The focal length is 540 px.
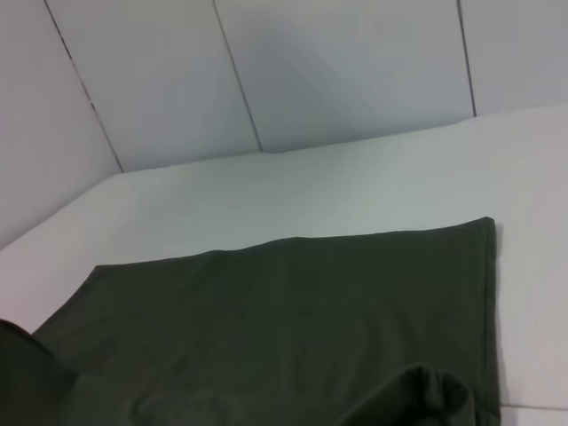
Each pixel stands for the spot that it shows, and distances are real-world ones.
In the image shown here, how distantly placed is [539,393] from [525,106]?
0.568m

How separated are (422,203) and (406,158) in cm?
15.8

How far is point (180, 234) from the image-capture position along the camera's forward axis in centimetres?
77.1

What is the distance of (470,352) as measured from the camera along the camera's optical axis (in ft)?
1.301

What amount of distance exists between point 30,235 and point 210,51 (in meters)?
0.459

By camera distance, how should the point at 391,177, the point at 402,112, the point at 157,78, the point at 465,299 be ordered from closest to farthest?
the point at 465,299 < the point at 391,177 < the point at 402,112 < the point at 157,78

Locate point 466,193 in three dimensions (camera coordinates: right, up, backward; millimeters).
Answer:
(206, 25, -628)

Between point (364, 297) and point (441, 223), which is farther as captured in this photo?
point (441, 223)

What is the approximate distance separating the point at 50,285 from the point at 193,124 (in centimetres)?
42.2

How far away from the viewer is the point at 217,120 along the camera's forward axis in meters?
1.005

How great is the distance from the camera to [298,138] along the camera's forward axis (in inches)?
37.86

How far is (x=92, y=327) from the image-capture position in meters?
0.599

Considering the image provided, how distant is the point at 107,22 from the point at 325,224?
0.605m

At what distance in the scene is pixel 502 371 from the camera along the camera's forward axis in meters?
0.373

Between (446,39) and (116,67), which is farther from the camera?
(116,67)

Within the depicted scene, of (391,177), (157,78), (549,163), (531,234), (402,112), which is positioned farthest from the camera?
(157,78)

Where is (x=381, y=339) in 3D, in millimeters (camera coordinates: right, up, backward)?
(75, -102, -439)

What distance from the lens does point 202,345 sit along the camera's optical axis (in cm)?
50.5

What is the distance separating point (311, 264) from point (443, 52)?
1.365ft

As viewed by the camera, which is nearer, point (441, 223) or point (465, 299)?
point (465, 299)

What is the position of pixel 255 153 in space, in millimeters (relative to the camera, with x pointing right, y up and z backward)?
(-65, 117, -1018)

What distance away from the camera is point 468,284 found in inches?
18.57

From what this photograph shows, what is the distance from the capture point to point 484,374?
374 millimetres
